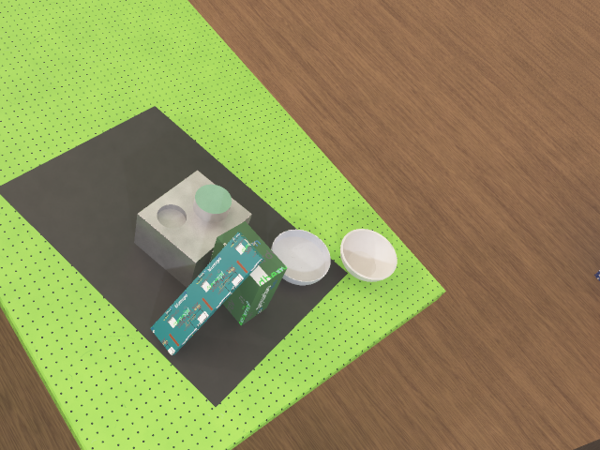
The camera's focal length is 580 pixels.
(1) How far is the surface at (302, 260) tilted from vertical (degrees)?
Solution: 90
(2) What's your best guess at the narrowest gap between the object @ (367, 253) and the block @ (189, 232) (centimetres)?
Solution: 13.1
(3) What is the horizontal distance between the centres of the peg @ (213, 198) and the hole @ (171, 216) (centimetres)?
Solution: 5.1
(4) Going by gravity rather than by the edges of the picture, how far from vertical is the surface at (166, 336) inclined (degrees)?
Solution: 41
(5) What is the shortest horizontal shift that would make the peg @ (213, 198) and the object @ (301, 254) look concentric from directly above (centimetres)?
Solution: 13.2
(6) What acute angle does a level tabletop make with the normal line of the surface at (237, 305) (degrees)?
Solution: 0
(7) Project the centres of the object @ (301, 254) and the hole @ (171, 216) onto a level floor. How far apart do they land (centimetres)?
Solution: 17.7
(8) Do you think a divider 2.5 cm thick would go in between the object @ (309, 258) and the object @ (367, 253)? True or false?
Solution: false
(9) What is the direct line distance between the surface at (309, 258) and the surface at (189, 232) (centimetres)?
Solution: 18.2
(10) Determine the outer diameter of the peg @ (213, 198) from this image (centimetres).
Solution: 4.5
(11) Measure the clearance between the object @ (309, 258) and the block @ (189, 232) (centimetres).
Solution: 3.9
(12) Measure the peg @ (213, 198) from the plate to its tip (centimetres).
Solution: 1.8
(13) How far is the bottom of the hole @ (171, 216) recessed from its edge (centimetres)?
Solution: 0.9
